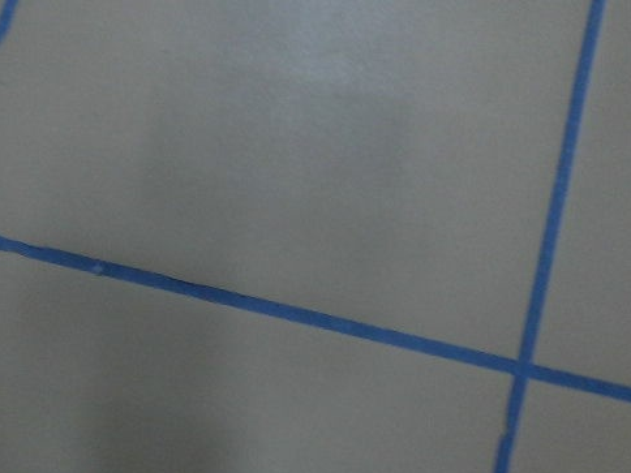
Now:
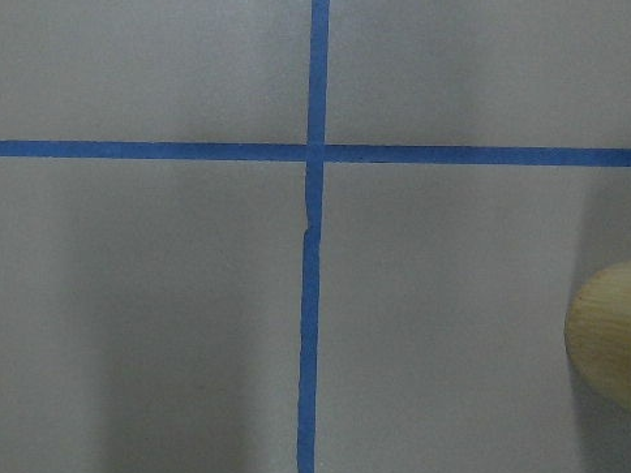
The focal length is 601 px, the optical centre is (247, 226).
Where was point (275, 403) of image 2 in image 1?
out of view
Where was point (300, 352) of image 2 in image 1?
out of view
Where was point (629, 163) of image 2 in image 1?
out of view
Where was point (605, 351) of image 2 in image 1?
out of view
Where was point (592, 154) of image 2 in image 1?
out of view
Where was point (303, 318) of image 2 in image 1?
out of view
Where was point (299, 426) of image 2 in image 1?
out of view
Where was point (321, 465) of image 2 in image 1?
out of view
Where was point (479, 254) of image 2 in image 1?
out of view
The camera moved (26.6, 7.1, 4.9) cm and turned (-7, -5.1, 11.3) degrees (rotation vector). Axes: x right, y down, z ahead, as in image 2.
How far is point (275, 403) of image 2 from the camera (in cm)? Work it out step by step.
Same point in image 1: out of view, so can't triangulate
Estimated depth ≈ 35.1 cm
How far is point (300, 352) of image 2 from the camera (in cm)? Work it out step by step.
Same point in image 1: out of view, so can't triangulate
Estimated depth ≈ 35.0 cm
